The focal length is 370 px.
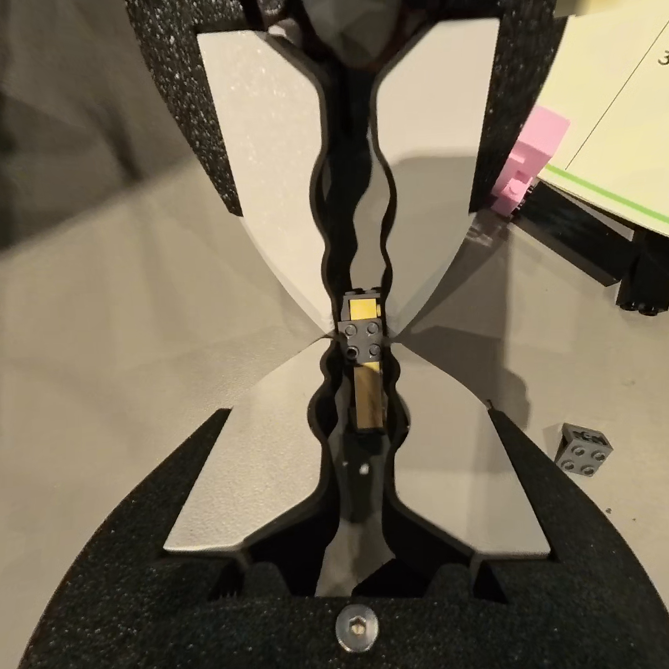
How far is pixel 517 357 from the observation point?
146mm

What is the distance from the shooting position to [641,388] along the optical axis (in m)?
0.14

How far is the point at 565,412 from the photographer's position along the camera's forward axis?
14.2 cm

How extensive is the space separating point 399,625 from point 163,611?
35mm

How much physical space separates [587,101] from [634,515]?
6.72 inches

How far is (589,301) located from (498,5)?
11.0cm

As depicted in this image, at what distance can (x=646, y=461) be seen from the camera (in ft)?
0.45

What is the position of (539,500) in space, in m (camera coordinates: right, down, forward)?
(0.040, 0.033, 0.065)

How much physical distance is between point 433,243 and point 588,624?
0.314 feet

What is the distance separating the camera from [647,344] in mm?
142

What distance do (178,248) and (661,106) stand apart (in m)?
0.20

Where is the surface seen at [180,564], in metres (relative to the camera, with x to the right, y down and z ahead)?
(-0.025, 0.038, 0.059)

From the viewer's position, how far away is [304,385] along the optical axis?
0.10m

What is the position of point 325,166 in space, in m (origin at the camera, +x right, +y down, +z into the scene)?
(-0.002, -0.068, 0.163)

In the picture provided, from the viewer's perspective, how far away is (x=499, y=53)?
0.282ft

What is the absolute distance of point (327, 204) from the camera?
161 millimetres

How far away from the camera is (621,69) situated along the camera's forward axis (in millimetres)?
153

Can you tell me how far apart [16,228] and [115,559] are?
0.17 meters
